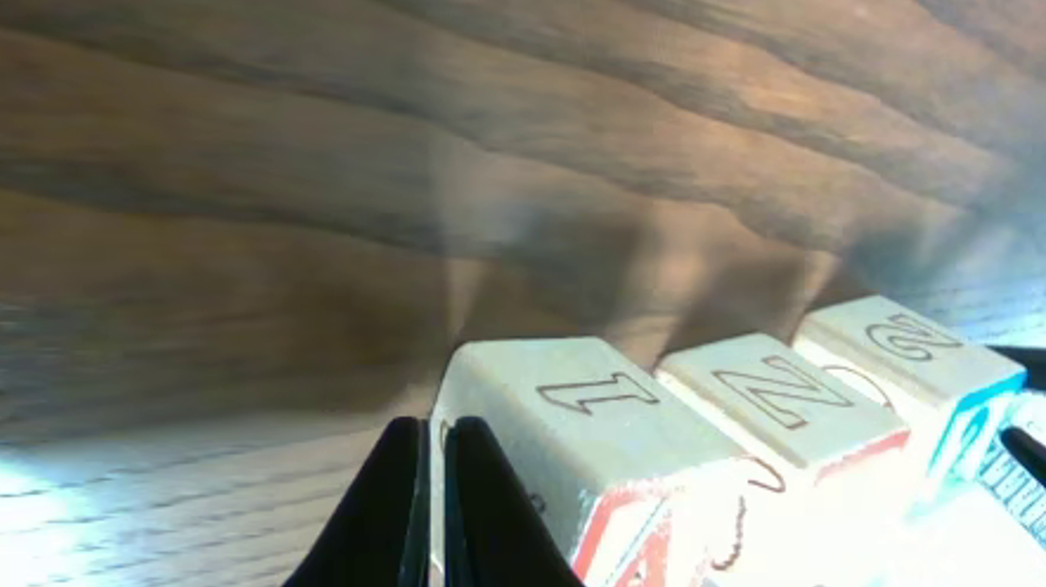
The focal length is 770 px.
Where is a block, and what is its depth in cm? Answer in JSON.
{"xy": [933, 375], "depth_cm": 14.0}
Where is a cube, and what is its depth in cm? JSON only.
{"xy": [822, 441], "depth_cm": 11.5}
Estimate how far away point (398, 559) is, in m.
0.062
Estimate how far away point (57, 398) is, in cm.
7.9
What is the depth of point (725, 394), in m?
0.122
